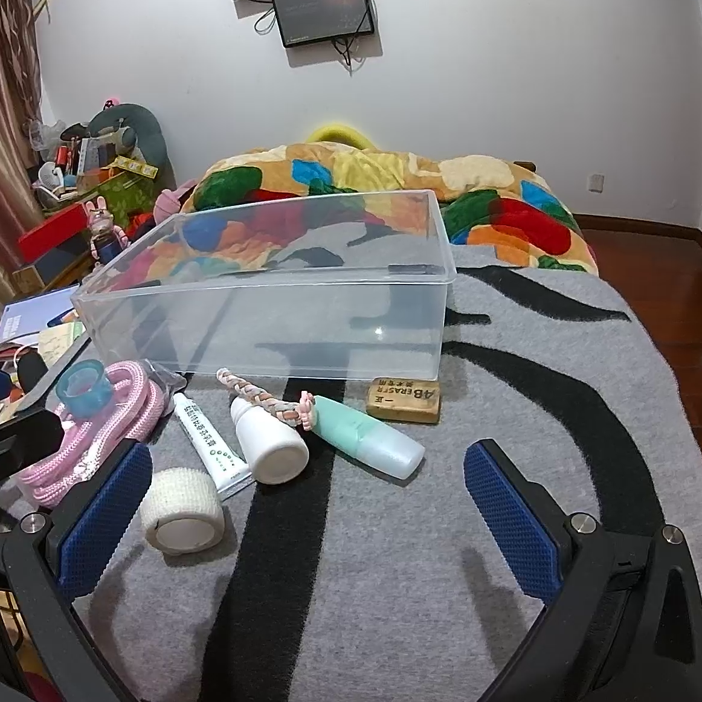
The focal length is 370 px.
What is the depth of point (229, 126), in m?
1.598
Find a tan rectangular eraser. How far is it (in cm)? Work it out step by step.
Location: (404, 401)
Opposite edges: (367, 400), (440, 401)
Span in the image = sqrt((440 - 367)^2 + (401 - 400)^2) = 73 px
Actual span: about 4.0 cm
Depth = focal length * actual span / span in the image = 370 * 4.0 / 73 = 20.3 cm
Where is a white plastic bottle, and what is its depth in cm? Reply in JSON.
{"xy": [268, 443], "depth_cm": 16.5}
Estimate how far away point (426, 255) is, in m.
0.321
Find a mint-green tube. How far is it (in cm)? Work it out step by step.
Location: (368, 437)
Opposite edges: (354, 460), (373, 418)
Span in the image = sqrt((373 - 354)^2 + (460 - 418)^2) = 46 px
Actual span: about 2.3 cm
Depth = focal length * actual span / span in the image = 370 * 2.3 / 46 = 18.5 cm
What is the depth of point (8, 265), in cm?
138.5
